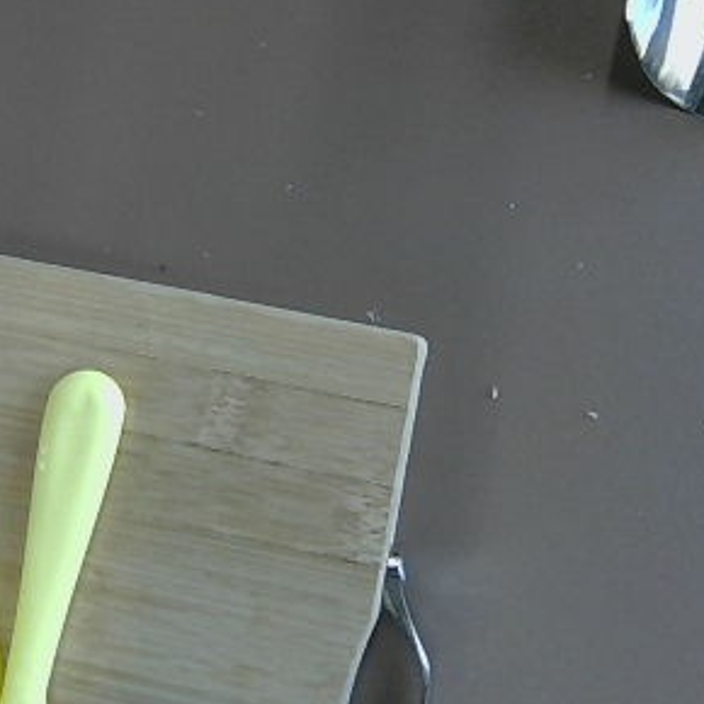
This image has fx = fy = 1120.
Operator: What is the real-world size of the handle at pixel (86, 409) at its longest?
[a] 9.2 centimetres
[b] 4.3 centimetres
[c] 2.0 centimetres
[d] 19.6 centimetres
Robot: a
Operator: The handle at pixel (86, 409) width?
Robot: 1.8 centimetres
